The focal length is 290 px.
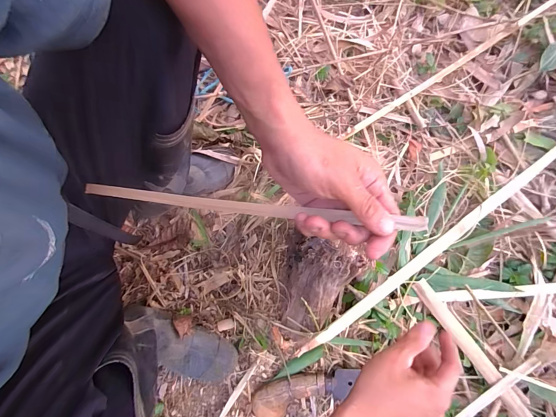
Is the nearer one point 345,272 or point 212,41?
point 212,41

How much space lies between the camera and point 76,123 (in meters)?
0.350

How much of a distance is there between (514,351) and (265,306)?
548mm

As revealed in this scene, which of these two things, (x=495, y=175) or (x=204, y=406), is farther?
(x=495, y=175)

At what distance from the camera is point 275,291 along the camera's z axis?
0.619m

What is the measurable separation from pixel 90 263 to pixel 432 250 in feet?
2.175

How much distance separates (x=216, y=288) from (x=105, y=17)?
51.5cm

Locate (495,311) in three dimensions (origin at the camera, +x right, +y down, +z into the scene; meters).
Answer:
(0.489, 0.231, 0.659)

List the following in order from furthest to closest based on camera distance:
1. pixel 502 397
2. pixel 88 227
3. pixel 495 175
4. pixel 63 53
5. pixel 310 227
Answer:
pixel 495 175 → pixel 502 397 → pixel 88 227 → pixel 63 53 → pixel 310 227

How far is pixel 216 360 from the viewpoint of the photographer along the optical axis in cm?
58.9

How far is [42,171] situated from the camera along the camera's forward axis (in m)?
0.297

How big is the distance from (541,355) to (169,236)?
2.724ft

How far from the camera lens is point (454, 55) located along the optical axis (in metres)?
0.825

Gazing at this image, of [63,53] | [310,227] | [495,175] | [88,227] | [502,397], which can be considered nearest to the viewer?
[310,227]

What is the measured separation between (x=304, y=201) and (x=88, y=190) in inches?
11.33

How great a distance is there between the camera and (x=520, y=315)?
0.675m

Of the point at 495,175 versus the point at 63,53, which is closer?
the point at 63,53

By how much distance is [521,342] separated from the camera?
0.628 m

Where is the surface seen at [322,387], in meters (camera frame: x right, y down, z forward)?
(0.091, 0.368, 0.601)

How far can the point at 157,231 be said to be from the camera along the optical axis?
67.3 cm

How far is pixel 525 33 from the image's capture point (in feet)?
2.782

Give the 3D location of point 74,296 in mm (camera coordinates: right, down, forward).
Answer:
(-278, 121, 399)

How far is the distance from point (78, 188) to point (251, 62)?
0.318 metres
